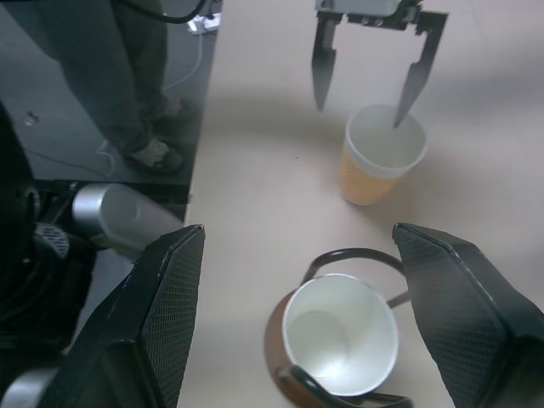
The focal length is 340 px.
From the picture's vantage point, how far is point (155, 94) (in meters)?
1.102

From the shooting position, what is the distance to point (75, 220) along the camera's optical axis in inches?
16.17

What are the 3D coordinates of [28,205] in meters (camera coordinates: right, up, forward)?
(-0.202, -0.001, 0.280)

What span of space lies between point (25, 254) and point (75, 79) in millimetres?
686

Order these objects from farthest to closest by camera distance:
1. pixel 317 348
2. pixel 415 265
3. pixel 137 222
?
pixel 137 222, pixel 317 348, pixel 415 265

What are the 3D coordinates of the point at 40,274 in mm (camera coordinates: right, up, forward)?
(-223, -69, 326)

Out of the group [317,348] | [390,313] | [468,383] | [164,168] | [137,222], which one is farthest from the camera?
[164,168]

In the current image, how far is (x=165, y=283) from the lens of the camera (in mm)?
70

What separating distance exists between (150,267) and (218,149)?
32.1 cm

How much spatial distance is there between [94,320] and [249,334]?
0.248m

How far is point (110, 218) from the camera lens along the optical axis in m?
0.426

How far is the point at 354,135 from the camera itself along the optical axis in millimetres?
314

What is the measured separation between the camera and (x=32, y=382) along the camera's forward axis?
34.0 cm

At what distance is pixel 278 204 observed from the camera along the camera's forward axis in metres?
0.355

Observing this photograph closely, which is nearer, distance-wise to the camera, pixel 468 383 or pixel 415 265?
pixel 468 383

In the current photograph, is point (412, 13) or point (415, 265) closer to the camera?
point (415, 265)

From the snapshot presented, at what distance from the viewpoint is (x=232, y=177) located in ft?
1.208

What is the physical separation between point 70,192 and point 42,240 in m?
0.094

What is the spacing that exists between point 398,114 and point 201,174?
20.6cm

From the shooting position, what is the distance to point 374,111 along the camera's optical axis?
1.004 ft

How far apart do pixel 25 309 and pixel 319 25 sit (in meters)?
0.369

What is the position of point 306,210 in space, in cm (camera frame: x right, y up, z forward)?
(4.0, -0.6, 35.2)

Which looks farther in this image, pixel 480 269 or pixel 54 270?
pixel 54 270
